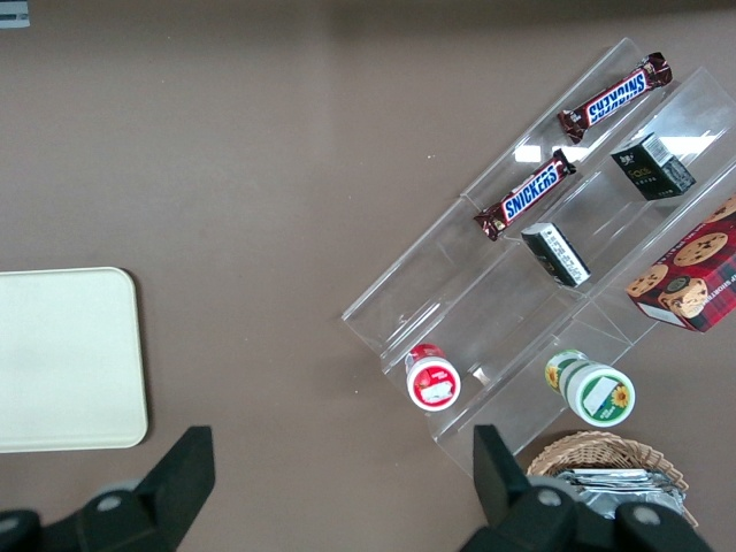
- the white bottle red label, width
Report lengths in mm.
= 49
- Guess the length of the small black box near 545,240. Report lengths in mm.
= 78
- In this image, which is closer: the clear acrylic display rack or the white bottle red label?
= white bottle red label
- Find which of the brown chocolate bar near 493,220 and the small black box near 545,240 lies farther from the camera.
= brown chocolate bar
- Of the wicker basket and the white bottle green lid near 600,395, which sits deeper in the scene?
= wicker basket
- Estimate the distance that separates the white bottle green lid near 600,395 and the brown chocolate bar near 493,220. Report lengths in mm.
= 228
